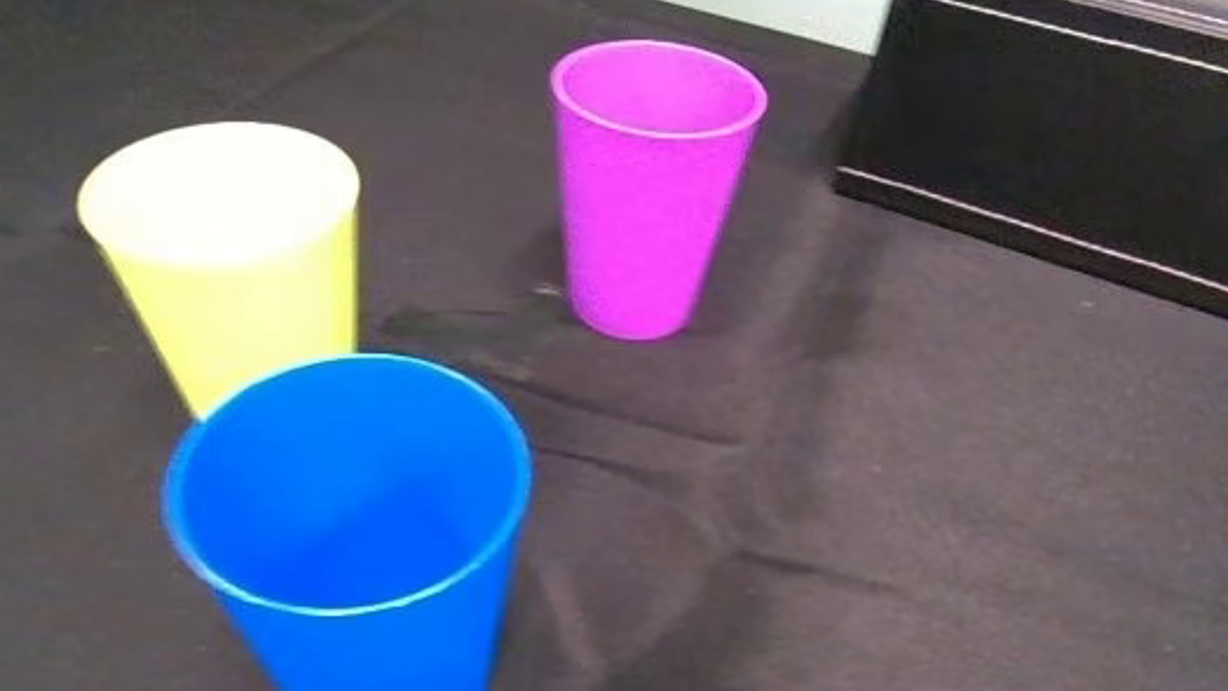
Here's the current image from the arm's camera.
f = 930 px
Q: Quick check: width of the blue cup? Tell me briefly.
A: About 6.1 centimetres across.
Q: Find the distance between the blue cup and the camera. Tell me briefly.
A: About 22.4 centimetres.
